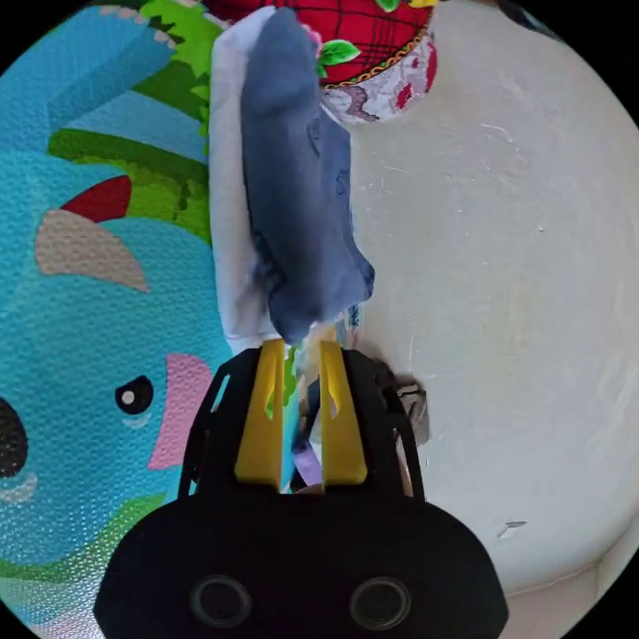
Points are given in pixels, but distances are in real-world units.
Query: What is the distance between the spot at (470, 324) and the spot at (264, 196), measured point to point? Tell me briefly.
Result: Somewhere around 46.7 cm.
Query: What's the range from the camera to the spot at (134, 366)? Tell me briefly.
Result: Looks like 10.1 cm.
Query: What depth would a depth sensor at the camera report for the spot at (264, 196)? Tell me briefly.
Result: 15.8 cm, roughly.
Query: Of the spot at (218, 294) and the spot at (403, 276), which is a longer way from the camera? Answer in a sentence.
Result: The spot at (403, 276) is the farther one.
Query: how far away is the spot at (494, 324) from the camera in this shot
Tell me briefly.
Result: 40.4 cm, roughly.
